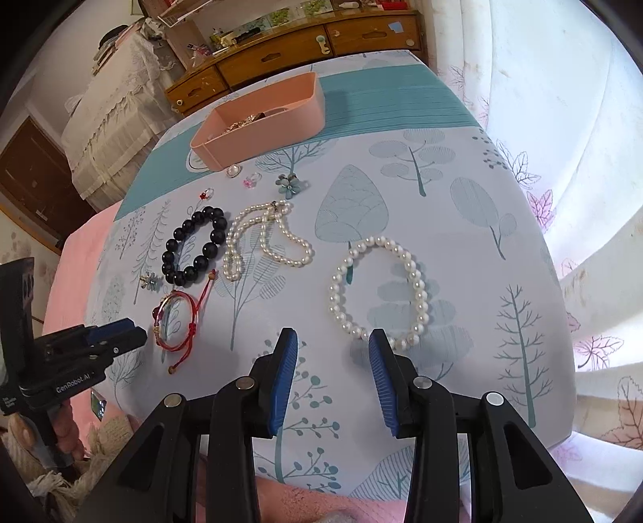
**How far is the surface at (165, 204) from where the picture was taken? Roughly is fine.**
268 mm

**how far between the surface at (170, 114) and the surface at (120, 360)
Roughly is fine.**
1749 mm

**So how far away from us is the surface at (420, 156) in this picture? Roughly is fine.**
207 mm

**I'd like to know how much farther the surface at (170, 114) is than the surface at (120, 360) from where the camera is. Roughly is fine.**
988 mm

**What's the depth of the surface at (429, 193) in this frame? Roughly is fine.**
190 mm

**Which of the surface at (300, 156) and the surface at (387, 362) is the camera farther from?**
the surface at (300, 156)

**Next, the distance between the surface at (429, 193) and the surface at (165, 204). Roughly is fine.**
308 mm

